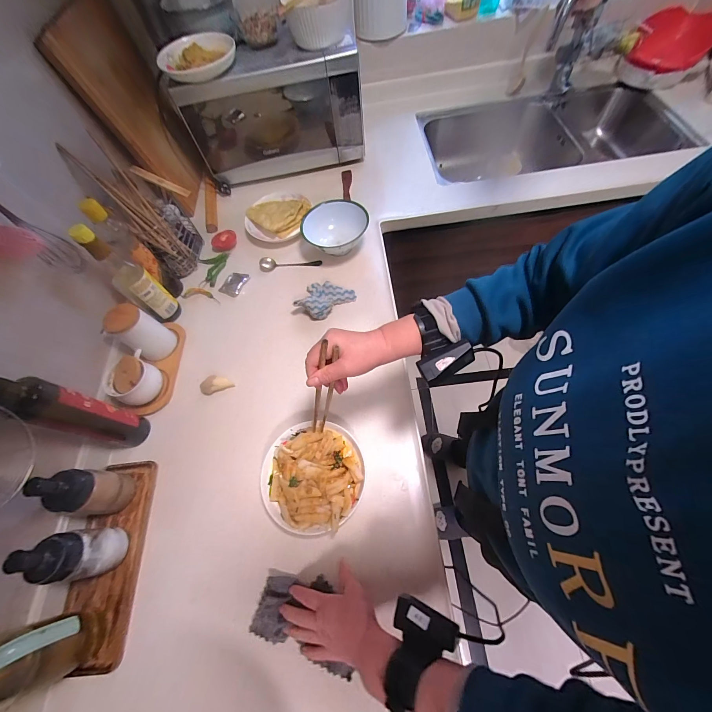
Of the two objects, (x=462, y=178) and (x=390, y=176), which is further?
(x=462, y=178)

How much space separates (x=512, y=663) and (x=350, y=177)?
1.375 m

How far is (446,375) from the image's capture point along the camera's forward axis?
0.373 m

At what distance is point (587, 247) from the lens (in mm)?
294

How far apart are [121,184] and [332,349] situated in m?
0.676

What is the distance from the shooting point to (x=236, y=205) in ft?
3.097

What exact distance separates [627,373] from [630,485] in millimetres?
67

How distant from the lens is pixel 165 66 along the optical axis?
66.7 centimetres

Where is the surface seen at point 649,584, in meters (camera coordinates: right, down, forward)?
(0.154, 0.120, 0.160)

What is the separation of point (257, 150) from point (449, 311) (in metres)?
0.929

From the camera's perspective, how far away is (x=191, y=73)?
654 mm

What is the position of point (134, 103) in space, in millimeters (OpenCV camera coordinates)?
(-536, -610, 738)

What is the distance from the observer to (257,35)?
697mm

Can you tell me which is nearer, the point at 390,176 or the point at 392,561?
the point at 392,561

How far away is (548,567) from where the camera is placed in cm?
22.0

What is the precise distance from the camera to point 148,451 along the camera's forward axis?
585mm

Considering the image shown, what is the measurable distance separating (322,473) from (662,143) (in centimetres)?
176.0

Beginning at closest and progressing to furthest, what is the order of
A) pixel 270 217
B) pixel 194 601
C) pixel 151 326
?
1. pixel 194 601
2. pixel 151 326
3. pixel 270 217

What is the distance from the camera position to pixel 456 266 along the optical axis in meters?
1.076

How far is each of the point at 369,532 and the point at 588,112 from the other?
1.554 m

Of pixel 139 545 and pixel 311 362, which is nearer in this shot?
pixel 311 362

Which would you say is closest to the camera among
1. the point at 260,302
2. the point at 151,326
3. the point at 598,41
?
the point at 151,326

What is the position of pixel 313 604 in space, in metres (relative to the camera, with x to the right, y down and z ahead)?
(-0.060, 0.349, 0.429)
